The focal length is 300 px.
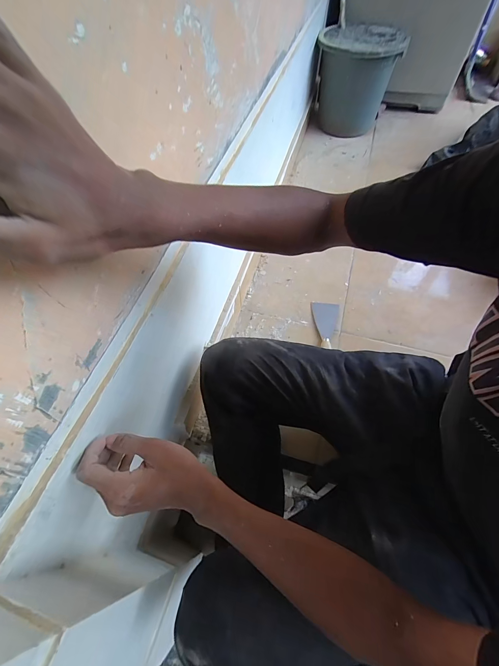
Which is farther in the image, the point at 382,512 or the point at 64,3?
the point at 382,512

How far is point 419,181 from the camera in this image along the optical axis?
26.0cm

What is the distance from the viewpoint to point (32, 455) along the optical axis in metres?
0.24

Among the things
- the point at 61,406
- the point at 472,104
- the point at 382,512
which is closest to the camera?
the point at 61,406

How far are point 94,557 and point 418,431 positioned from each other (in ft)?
1.49

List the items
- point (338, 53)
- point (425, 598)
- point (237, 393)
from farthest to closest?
point (338, 53) → point (237, 393) → point (425, 598)

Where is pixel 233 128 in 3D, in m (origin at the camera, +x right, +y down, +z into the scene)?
(-0.027, -0.349, 0.506)

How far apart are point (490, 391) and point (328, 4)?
142.4 centimetres

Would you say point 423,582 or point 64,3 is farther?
point 423,582

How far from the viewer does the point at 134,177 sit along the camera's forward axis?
21.6 cm

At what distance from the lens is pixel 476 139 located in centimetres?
105.4

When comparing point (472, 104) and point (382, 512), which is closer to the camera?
point (382, 512)

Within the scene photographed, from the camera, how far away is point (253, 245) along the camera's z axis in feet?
1.02

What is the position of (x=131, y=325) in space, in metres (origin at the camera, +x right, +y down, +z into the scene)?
(-0.138, -0.009, 0.347)

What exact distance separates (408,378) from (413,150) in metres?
1.21

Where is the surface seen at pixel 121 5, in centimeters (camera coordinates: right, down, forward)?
(-9.9, -25.4, 23.0)

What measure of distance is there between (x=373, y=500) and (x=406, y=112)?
160.0 cm

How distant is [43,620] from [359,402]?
406 mm

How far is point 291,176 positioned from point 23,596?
46.92 inches

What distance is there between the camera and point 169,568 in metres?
0.45

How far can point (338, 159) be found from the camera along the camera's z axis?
114.9cm

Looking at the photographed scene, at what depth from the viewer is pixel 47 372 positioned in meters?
0.24

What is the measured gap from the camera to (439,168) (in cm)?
25.2
